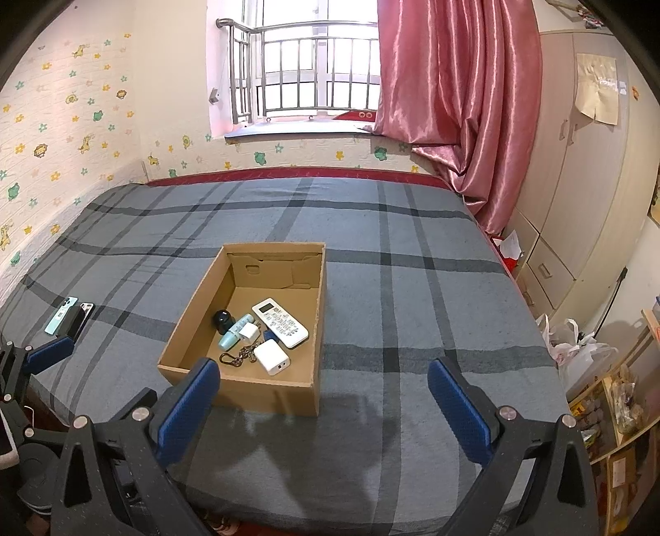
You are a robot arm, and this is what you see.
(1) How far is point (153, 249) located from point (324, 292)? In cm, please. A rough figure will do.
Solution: 65 cm
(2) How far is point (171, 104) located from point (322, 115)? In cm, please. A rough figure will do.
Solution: 113 cm
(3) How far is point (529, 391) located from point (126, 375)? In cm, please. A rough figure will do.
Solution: 76 cm
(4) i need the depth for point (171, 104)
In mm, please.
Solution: 1093 mm
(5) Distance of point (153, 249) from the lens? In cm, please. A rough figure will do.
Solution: 70 cm
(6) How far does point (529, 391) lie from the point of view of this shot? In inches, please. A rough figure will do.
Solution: 13 in
